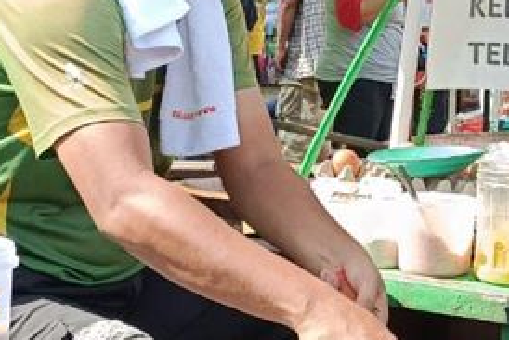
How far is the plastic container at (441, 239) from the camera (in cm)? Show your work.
Edges: (437, 191), (437, 278)
Actual size ≈ 17.6 cm
Size in pixels = 278 − 191 = 87 px
Focal length ≈ 1320 px
Depth = focal length × actual size ÷ size in pixels = 1320 × 17.6 ÷ 87 = 267.0 cm
